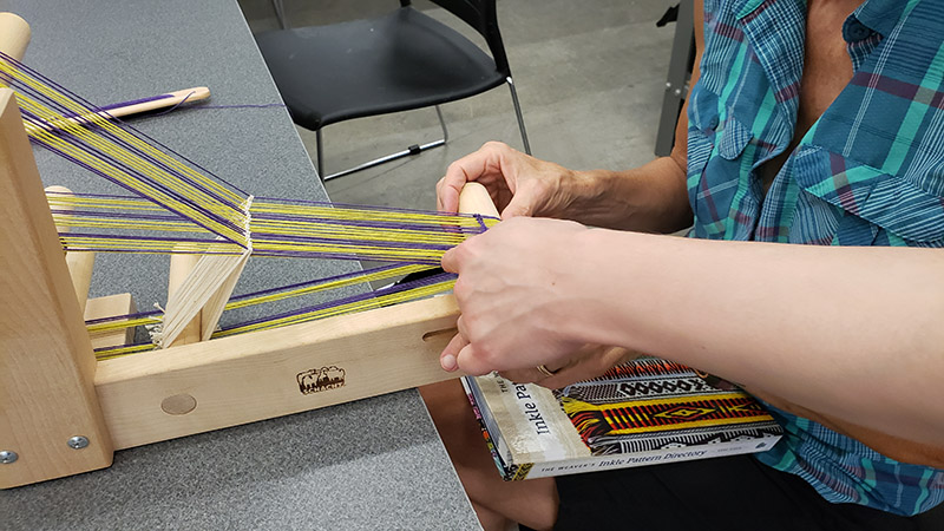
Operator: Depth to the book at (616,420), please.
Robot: About 35.5 in
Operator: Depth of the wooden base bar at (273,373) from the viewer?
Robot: About 33.0 in
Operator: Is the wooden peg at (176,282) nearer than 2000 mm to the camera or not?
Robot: Yes
